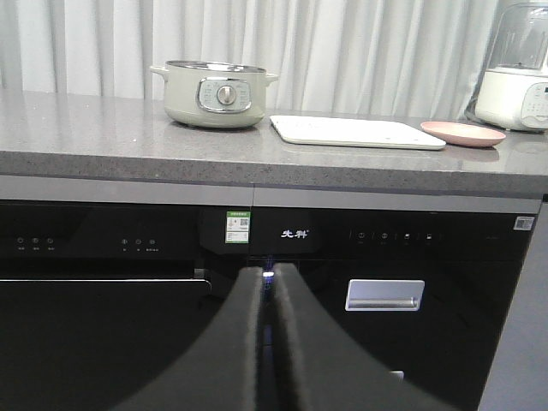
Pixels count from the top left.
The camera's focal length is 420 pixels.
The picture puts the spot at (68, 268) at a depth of seventy-nine centimetres.
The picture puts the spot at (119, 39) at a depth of one hundred twenty-five centimetres.
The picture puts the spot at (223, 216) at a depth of seventy-nine centimetres.
